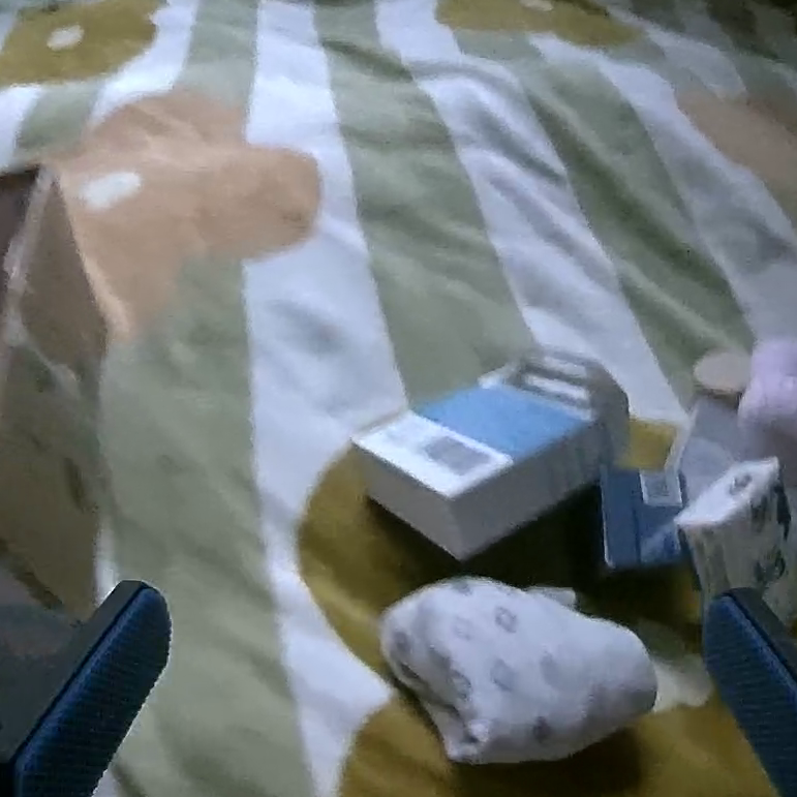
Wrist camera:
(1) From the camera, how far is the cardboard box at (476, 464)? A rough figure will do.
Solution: Approximately 21 cm.
